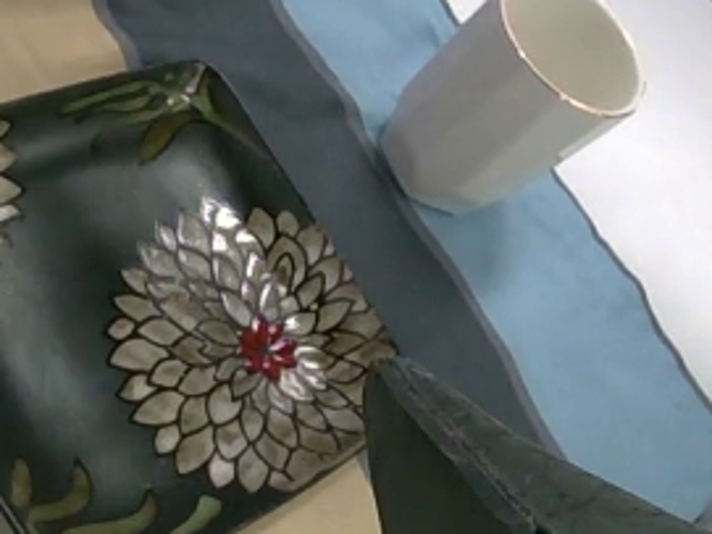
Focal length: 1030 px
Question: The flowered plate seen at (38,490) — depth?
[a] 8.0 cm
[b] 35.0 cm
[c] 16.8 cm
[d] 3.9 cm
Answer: [b] 35.0 cm

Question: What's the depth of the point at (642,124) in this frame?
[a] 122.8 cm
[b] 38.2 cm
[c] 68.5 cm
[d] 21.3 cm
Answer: [c] 68.5 cm

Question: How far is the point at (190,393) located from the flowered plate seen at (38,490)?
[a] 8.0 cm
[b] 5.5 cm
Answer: [a] 8.0 cm

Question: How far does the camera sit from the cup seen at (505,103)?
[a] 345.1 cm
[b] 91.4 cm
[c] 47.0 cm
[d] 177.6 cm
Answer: [c] 47.0 cm

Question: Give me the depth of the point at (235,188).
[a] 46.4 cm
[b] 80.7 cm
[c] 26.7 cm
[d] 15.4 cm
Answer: [a] 46.4 cm

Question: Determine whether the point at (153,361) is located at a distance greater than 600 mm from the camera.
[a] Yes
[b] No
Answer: [b] No

